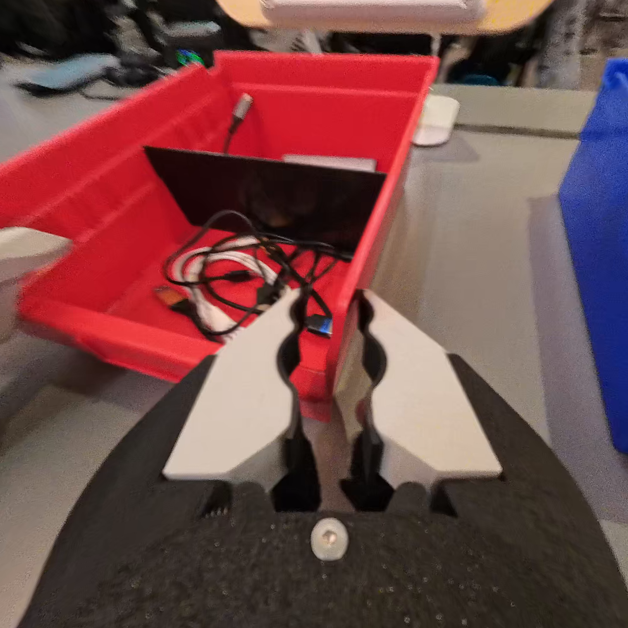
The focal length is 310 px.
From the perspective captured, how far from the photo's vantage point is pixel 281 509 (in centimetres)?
15.3

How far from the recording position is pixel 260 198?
25.4cm

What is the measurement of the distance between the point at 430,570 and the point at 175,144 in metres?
0.333

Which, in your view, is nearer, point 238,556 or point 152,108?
point 238,556

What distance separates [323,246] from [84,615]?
241mm

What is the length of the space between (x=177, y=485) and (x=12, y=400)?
22.2 centimetres

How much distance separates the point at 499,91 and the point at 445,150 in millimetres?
220

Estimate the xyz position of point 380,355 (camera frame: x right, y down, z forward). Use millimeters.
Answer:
(22, 13, 96)

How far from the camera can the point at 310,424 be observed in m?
0.181

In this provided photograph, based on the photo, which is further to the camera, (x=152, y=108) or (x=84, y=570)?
(x=152, y=108)

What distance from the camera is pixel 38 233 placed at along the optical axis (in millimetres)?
183

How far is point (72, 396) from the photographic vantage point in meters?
0.209

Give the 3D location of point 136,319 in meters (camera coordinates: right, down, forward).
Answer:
(-0.129, 0.005, 0.242)

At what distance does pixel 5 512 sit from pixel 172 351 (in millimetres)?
123

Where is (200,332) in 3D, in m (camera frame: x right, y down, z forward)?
(-0.078, 0.014, 0.226)

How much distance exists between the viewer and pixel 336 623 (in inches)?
1.57

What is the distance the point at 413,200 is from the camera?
31.5 centimetres

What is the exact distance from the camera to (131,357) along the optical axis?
17.5 cm

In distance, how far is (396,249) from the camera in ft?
0.892

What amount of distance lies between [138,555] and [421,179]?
1.224ft
